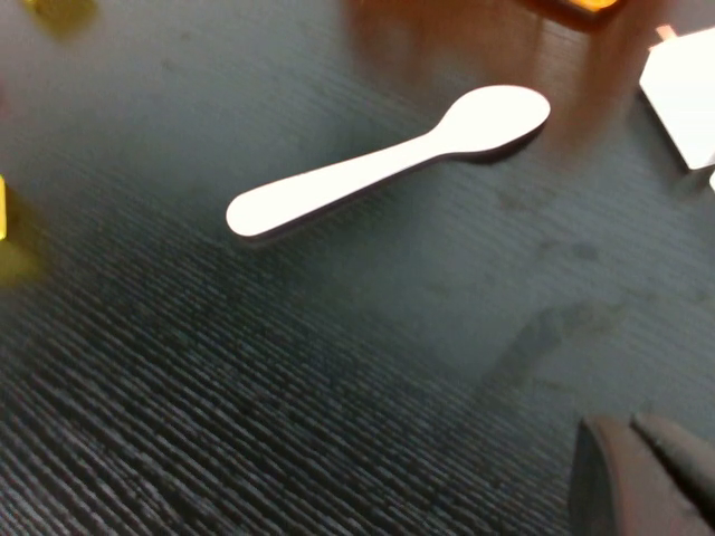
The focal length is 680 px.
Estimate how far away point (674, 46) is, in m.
0.305
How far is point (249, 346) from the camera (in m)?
0.284
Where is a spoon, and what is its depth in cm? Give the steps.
Pixel: (391, 162)
Opposite edges: (227, 213), (544, 98)
Span in pixels = √((544 − 227)² + (213 − 98)²) = 337 px
Actual span ≈ 16.3 cm
Depth = focal length × actual span ÷ span in pixels = 680 × 16.3 ÷ 337 = 32.9 cm
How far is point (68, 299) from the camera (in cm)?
30.1
